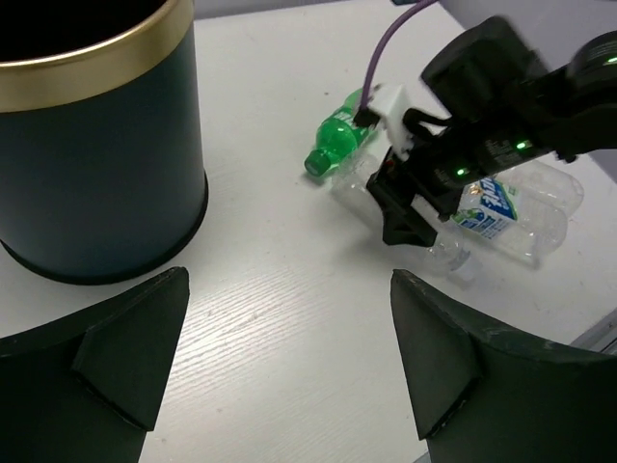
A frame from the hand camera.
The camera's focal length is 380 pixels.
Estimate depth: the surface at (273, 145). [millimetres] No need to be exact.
531 millimetres

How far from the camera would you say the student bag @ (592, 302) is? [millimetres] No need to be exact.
Student bag not found

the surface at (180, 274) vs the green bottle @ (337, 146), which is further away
The green bottle @ (337, 146)

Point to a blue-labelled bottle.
(488, 206)

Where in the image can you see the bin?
(96, 184)

